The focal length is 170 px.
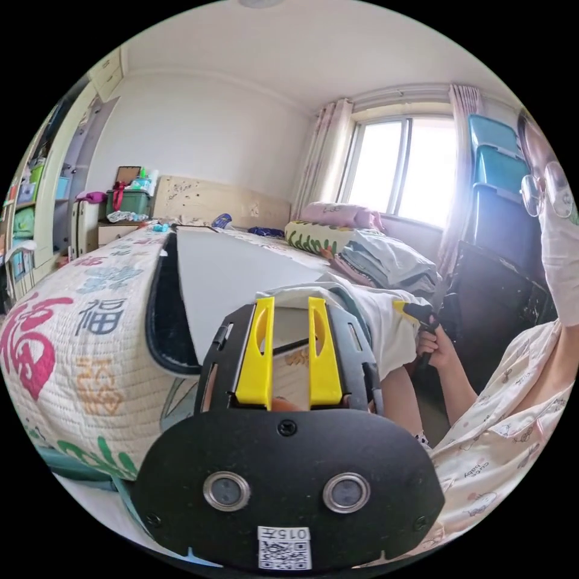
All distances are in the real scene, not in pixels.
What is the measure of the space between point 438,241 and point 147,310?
3.376 metres

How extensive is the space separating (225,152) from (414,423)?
5838 millimetres

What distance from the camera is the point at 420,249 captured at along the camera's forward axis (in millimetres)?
2336

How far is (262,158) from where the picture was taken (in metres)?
3.933

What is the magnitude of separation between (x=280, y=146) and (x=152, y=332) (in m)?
5.752

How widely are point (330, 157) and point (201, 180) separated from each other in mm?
3390

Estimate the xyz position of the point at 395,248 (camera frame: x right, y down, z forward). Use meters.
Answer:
(0.866, -0.385, 1.256)

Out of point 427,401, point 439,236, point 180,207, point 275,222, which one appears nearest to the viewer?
point 427,401

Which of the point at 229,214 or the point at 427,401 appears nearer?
the point at 427,401

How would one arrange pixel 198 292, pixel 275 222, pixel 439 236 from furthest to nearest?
pixel 275 222, pixel 439 236, pixel 198 292

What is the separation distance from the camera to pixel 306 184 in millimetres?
4218

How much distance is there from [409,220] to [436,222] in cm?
61.6

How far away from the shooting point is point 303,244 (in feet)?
9.647

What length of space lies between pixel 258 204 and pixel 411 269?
4.606m

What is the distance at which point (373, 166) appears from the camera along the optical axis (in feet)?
10.844

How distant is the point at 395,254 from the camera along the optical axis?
4.025 feet

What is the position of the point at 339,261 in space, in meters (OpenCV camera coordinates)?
(0.494, -0.343, 1.743)

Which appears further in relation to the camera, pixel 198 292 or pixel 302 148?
pixel 302 148

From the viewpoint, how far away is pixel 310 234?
2.826 m

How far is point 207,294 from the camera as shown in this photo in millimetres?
549

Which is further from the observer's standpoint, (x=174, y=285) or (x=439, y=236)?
(x=439, y=236)

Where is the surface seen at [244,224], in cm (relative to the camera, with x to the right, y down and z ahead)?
(-137.3, -196.2, 449.9)

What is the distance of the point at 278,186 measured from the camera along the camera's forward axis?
180.85 inches
